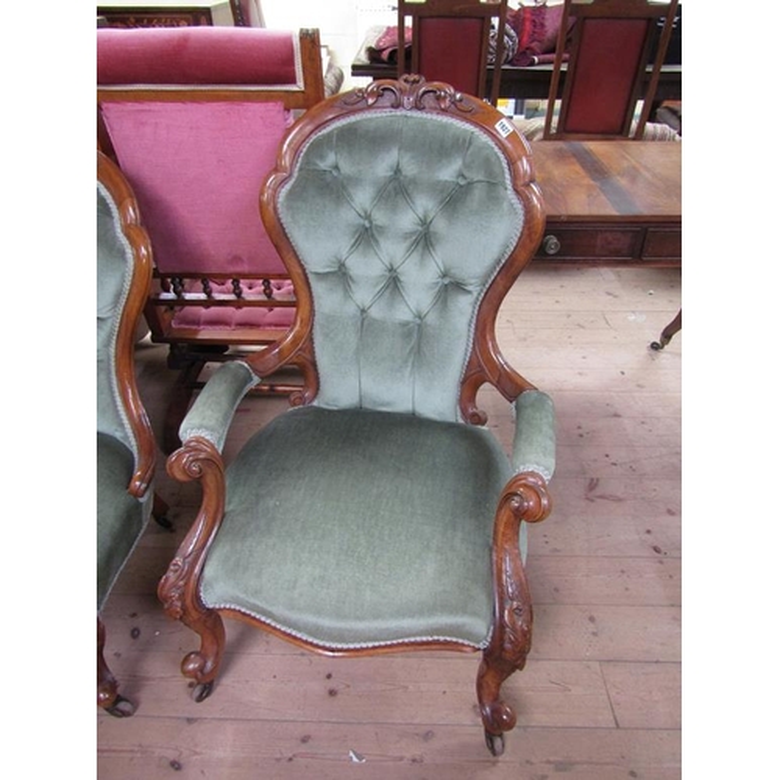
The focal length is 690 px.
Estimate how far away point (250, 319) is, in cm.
181.2
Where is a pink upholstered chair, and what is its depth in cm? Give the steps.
Location: (206, 177)
Edge pixels: (175, 445), (200, 27)
Apparent size = sqrt((200 - 175)^2 + (445 - 27)^2) = 419 px
Physical size: about 92.0 cm
Depth = focal length * physical size / apparent size = 690 * 92.0 / 419 = 151.5 cm
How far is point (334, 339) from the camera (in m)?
1.40
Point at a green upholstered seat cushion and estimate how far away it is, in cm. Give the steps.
Location: (361, 529)
Edge pixels: (217, 535), (492, 523)
Apparent size = sqrt((492 - 217)^2 + (535 - 523)^2) = 275 px
Physical size: about 47.2 cm
Depth = focal length * physical size / apparent size = 690 * 47.2 / 275 = 118.4 cm
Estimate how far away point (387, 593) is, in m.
1.12
